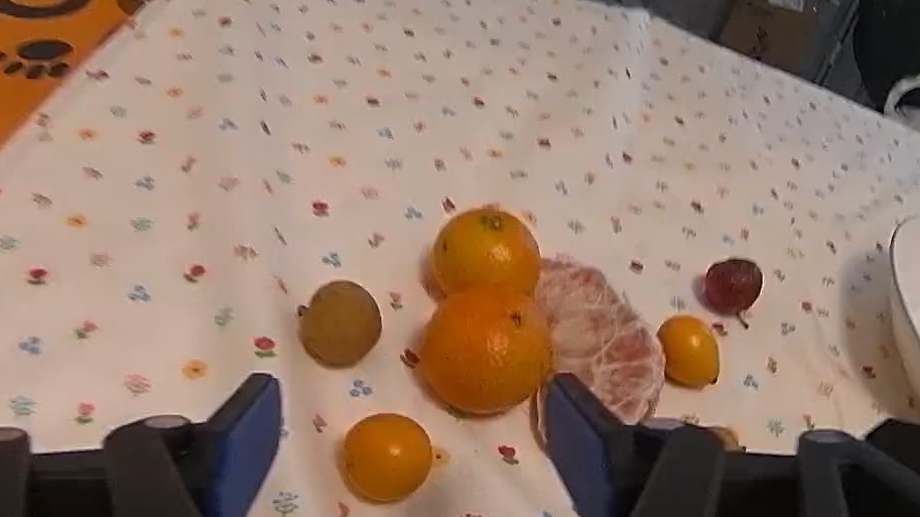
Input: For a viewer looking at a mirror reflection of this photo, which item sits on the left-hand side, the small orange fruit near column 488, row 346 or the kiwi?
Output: the small orange fruit
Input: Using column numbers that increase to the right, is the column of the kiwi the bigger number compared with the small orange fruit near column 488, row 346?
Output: no
